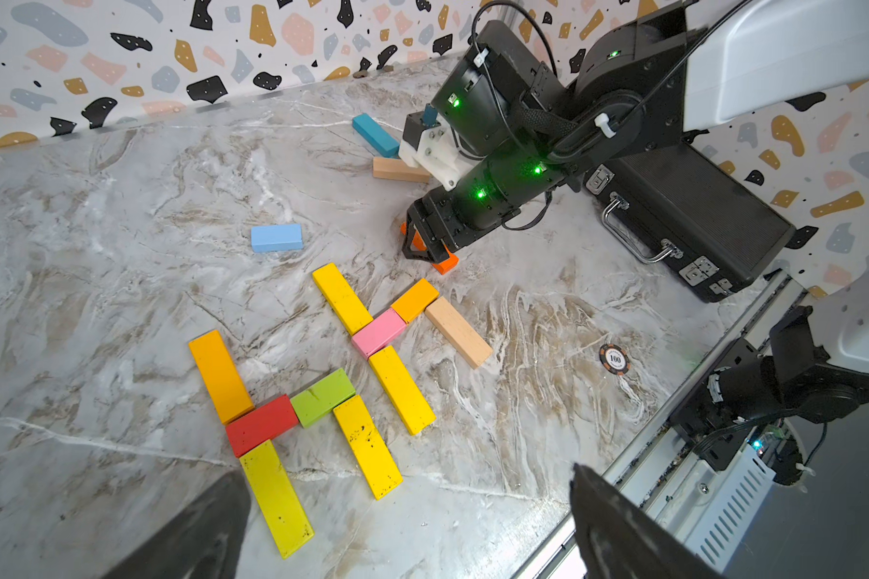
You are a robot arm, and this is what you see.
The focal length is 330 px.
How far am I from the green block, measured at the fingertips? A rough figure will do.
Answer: 10 inches
